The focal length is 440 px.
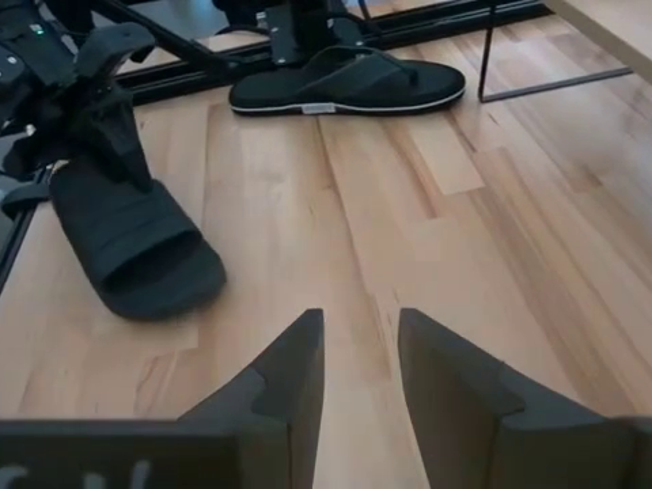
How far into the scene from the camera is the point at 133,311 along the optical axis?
0.344m

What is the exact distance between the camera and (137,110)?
2.016ft

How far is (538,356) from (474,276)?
77mm

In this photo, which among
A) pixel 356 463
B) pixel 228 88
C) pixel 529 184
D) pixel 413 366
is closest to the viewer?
pixel 413 366

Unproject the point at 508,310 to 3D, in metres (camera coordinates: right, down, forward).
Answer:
(0.134, 0.048, 0.323)

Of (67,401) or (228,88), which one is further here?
(228,88)

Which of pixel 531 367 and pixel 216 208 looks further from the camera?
pixel 216 208

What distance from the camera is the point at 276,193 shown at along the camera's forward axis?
1.471ft

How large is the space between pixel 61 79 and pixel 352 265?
0.857 feet

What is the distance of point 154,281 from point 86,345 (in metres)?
0.077

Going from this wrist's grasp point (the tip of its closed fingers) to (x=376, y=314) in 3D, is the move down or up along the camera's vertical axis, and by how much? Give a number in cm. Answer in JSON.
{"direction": "down", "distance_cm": 3.4}

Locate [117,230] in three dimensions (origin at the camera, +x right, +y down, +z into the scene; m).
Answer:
(-0.169, -0.012, 0.357)

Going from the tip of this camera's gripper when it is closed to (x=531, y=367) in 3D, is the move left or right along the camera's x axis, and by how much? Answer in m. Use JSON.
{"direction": "right", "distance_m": 0.126}

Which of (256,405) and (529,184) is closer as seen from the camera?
(256,405)

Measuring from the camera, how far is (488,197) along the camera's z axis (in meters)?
0.403

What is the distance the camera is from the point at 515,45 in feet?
1.910

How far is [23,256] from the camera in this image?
0.444 meters

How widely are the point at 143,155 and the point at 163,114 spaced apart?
25.0cm

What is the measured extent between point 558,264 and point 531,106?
0.226 metres

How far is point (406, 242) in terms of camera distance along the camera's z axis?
0.380 metres

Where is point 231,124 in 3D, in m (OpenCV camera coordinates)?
(-0.118, -0.150, 0.552)

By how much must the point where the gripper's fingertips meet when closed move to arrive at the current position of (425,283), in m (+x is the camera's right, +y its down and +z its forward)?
(0.068, 0.011, 0.240)

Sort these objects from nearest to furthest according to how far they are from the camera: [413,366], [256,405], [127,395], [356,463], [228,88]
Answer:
[256,405] < [413,366] < [356,463] < [127,395] < [228,88]

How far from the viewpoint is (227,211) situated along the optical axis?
1.450 ft

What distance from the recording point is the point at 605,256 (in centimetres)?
34.3

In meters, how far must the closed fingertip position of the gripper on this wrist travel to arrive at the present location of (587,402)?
0.236

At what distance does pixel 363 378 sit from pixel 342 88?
1.099 feet
